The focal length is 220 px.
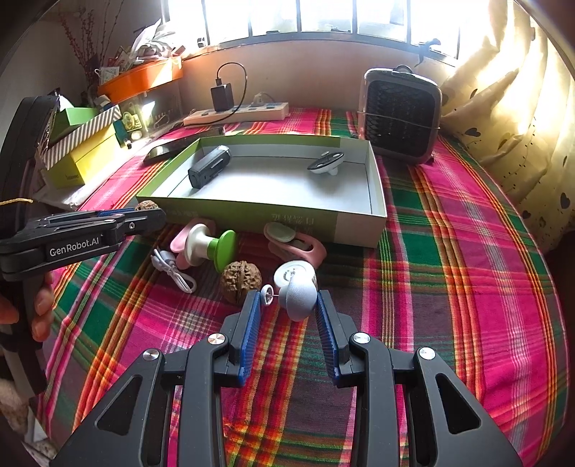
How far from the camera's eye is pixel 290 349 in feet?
0.413

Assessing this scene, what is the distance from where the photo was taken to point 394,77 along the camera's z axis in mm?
200

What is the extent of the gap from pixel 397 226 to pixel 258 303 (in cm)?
15.1

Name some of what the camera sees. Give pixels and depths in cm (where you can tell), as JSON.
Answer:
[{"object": "white cable", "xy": [173, 269]}, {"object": "green-and-white knob", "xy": [212, 248], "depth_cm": 15.4}, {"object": "pink holder", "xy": [295, 244], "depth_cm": 15.8}]

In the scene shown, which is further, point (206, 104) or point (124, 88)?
point (206, 104)

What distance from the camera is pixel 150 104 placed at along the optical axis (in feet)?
1.448

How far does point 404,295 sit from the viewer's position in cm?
14.4

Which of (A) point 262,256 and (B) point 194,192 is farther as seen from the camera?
(B) point 194,192

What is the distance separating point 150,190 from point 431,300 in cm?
29.0

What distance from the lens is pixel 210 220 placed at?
18.2cm

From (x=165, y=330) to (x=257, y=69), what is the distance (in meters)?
0.623

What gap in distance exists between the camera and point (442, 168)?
274mm

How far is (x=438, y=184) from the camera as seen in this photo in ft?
0.780

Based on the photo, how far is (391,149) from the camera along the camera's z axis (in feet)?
0.871

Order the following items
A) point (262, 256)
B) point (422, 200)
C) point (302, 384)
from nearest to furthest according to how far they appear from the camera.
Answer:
point (302, 384) < point (262, 256) < point (422, 200)

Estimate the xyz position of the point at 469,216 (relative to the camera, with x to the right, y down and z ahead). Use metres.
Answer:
(0.221, -0.029, 0.197)

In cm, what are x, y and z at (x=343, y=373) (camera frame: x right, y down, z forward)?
(1.9, 4.4, 6.2)

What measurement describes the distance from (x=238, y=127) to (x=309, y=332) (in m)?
0.417
